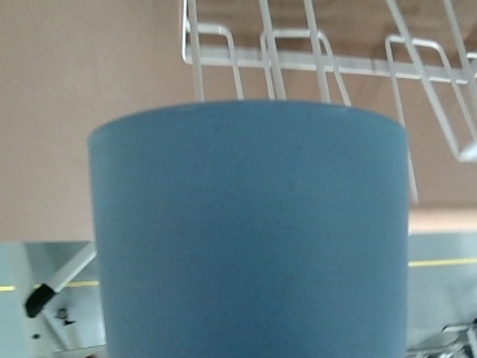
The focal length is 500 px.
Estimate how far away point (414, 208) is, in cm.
24.2
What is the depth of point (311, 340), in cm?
9.2
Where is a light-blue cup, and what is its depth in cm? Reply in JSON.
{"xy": [254, 313], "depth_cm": 8.8}
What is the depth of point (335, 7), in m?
0.33
